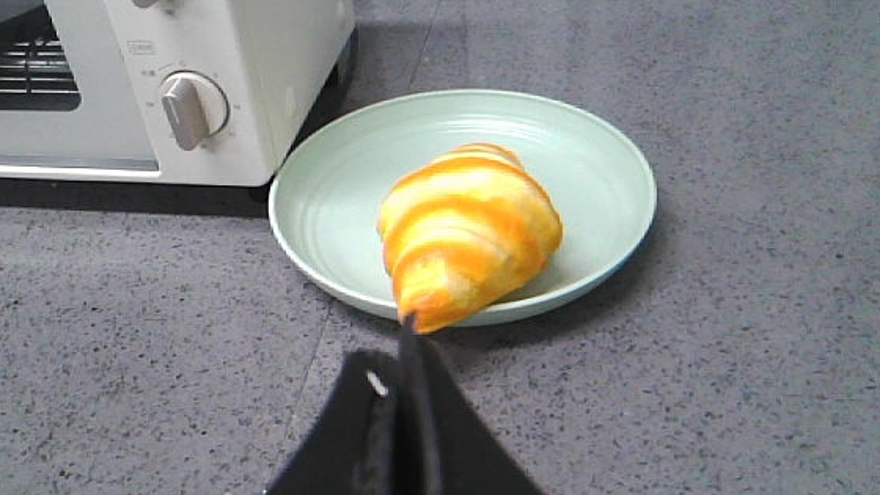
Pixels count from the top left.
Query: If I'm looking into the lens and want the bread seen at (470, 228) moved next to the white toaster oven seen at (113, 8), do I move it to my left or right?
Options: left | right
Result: right
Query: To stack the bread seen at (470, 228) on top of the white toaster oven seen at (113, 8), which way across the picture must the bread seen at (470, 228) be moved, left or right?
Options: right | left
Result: left
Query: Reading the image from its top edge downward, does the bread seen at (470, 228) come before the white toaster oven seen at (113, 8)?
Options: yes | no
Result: no
